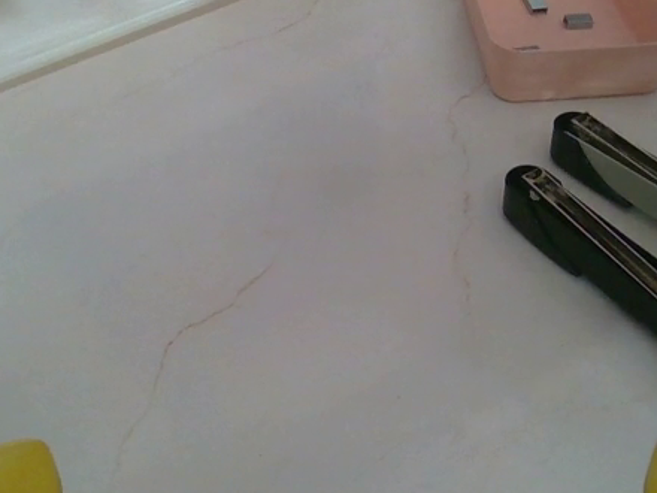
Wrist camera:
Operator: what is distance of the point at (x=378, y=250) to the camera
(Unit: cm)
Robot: 32.9 centimeters
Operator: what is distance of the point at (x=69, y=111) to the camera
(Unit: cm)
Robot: 43.8 centimeters
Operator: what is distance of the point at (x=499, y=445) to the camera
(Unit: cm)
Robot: 25.5 centimeters
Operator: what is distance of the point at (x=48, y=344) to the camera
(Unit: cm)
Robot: 31.0 centimeters
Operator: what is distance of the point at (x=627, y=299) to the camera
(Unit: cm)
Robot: 27.9 centimeters
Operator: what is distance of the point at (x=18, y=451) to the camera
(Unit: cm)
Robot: 8.7 centimeters
